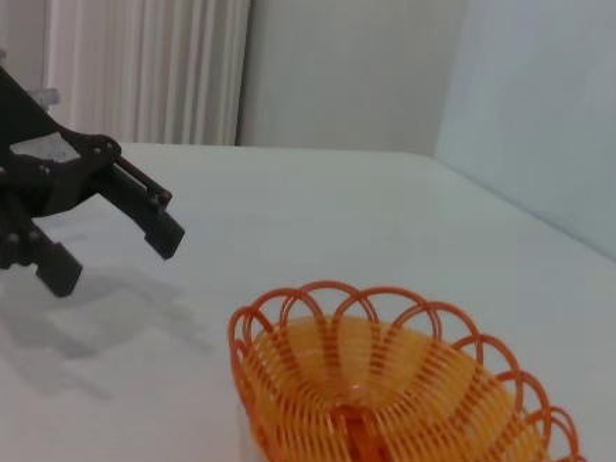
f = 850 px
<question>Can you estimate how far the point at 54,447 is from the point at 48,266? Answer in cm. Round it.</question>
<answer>Best guess: 12 cm.</answer>
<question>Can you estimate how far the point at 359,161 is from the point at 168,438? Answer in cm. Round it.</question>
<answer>Best guess: 51 cm.</answer>
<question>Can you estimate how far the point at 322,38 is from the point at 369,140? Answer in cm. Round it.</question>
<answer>Best guess: 27 cm.</answer>
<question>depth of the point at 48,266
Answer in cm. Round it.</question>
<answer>Depth: 44 cm.</answer>
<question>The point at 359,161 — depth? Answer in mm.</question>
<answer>Looks like 838 mm.</answer>
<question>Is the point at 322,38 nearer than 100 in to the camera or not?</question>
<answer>yes</answer>
